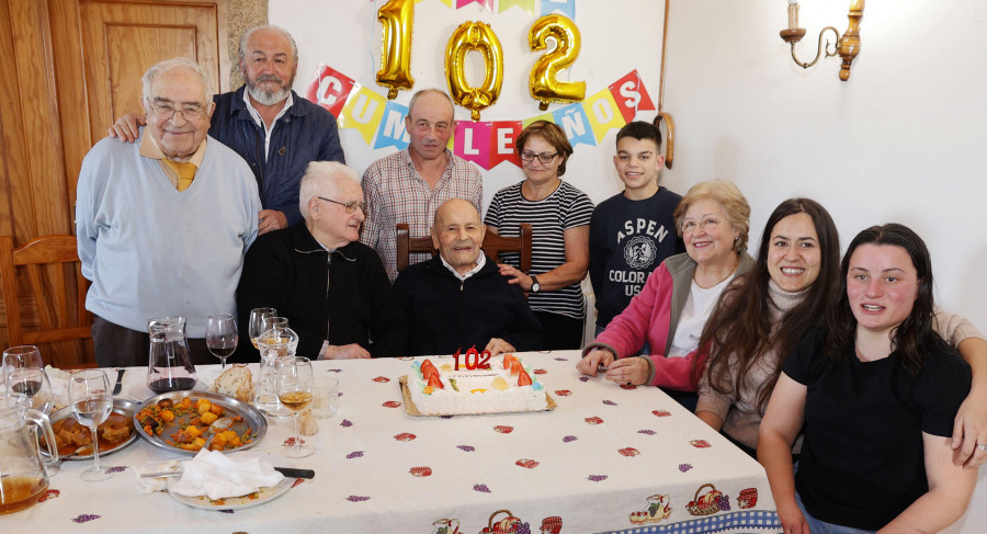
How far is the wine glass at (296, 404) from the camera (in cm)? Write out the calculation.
Edge pixels: (295, 356), (295, 458)
Physical size ≈ 21.9 cm
Size in pixels = 458 - 356 = 102 px
Focal length ≈ 680 px
Depth = focal length · physical size / size in pixels = 680 · 21.9 / 102 = 146.0 cm
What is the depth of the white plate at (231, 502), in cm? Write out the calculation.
Edge pixels: (171, 497), (296, 484)
Physical size ≈ 23.0 cm
Size in pixels = √((296 - 171)² + (497 - 484)²) = 126 px
Depth = focal length · physical size / size in pixels = 680 · 23.0 / 126 = 124.1 cm
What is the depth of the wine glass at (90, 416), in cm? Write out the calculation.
Edge pixels: (86, 370), (102, 480)
Physical size ≈ 22.2 cm
Size in pixels = √((102 - 86)² + (480 - 370)²) = 111 px
Depth = focal length · physical size / size in pixels = 680 · 22.2 / 111 = 136.0 cm
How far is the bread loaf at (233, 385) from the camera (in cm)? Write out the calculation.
Edge pixels: (212, 386), (254, 386)
Physical size ≈ 10.8 cm
Size in pixels = 254 - 212 = 42 px
Depth = focal length · physical size / size in pixels = 680 · 10.8 / 42 = 174.9 cm
